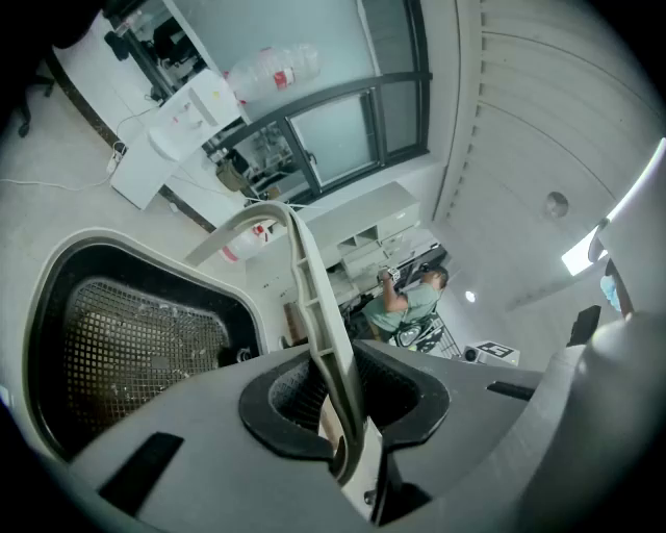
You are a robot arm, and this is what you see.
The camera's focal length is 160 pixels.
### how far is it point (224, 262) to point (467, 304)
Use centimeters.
414.1cm

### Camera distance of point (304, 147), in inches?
48.8in

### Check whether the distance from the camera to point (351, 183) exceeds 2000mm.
no

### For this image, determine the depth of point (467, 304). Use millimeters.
2723mm

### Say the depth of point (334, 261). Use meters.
1.568m

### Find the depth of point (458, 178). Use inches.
63.2in

